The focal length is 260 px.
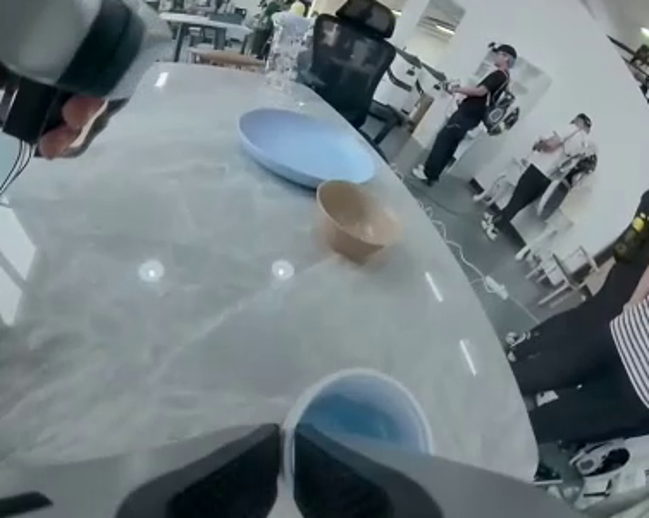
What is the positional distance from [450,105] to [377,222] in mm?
4073

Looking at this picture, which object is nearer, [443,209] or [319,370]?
[319,370]

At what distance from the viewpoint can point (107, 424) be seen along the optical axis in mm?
124

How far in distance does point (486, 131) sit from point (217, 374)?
4302mm

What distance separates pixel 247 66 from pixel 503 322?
7.693 ft

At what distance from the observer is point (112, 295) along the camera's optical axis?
18.4cm

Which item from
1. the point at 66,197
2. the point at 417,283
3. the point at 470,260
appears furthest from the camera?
the point at 470,260

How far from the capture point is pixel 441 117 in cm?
352.3

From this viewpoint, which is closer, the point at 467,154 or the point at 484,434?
the point at 484,434

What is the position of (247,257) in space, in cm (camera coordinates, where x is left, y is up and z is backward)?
(8.2, 0.3, -27.2)

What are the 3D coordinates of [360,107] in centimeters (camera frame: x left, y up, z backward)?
(-22.9, 90.6, -149.7)

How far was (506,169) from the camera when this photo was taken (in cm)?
315.3

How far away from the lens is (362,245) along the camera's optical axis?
32.1 centimetres

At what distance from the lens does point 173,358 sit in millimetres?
176

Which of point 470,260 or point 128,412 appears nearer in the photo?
point 128,412

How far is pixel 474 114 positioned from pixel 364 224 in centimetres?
308.7

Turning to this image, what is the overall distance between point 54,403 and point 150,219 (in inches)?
8.04

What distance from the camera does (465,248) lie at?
89.76 inches

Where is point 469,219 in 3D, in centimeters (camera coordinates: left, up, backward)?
(-159.5, 46.3, -277.7)

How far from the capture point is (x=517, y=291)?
2.25m

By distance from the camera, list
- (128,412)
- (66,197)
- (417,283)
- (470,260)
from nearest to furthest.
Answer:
1. (128,412)
2. (66,197)
3. (417,283)
4. (470,260)

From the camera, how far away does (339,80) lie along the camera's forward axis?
1355mm

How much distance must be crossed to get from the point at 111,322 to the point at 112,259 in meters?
0.07
